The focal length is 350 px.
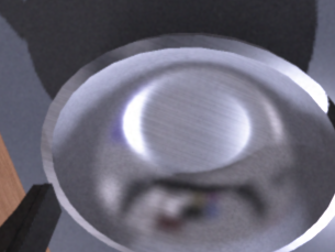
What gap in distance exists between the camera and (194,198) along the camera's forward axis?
0.136 metres

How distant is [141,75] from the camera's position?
0.108m

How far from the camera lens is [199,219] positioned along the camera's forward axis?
0.134 meters

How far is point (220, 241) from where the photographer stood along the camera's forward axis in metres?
0.129

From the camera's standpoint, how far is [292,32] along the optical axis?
10.0 cm

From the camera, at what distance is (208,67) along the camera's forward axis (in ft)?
0.347

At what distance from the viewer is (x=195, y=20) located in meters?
0.103

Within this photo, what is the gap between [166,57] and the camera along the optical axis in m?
0.101

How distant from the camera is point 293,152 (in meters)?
0.114
